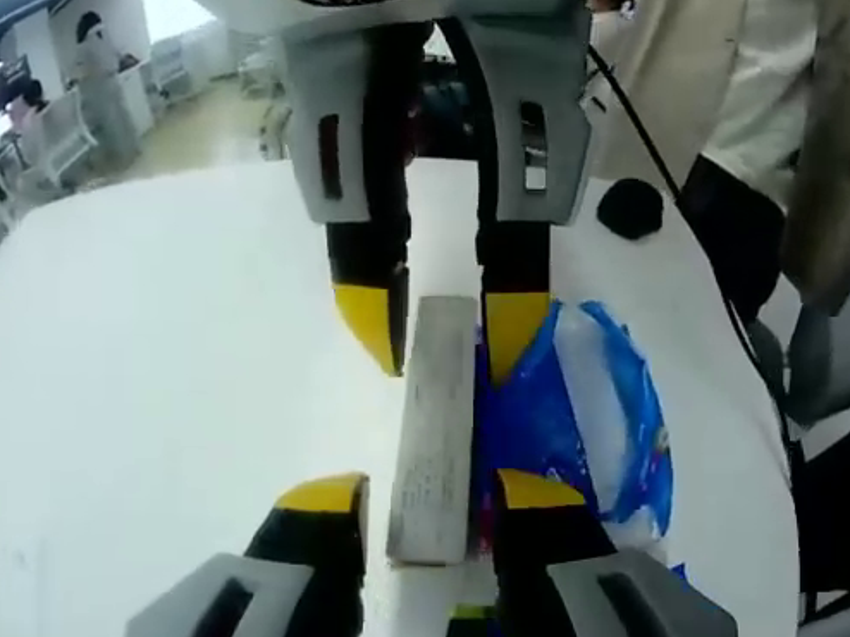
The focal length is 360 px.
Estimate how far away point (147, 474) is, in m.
0.156
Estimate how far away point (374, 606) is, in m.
0.130
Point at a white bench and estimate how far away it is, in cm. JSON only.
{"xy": [126, 403], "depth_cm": 18.2}
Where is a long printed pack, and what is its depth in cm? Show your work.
Location: (436, 429)
Endpoints: (401, 428), (471, 433)
Apparent size = sqrt((471 - 401)**2 + (433 - 428)**2) = 70 px
Real size ~ 2.3 cm
Depth = focal length * real size / apparent size = 360 * 2.3 / 70 = 11.8 cm
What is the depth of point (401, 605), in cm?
13.2
